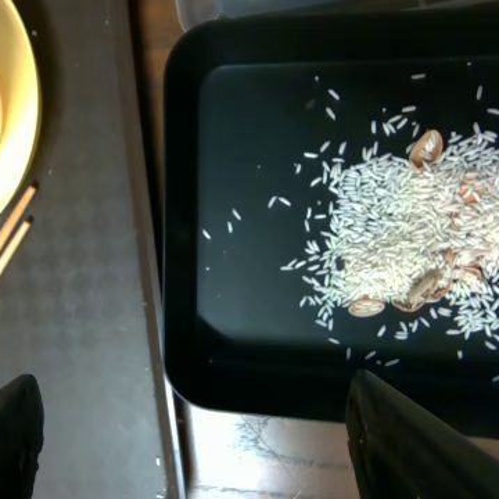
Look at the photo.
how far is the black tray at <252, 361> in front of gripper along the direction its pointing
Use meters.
About 0.138 m.
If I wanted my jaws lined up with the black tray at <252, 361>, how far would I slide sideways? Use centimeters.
About 3.8 cm to the right.
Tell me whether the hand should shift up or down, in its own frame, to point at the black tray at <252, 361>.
Shift down.
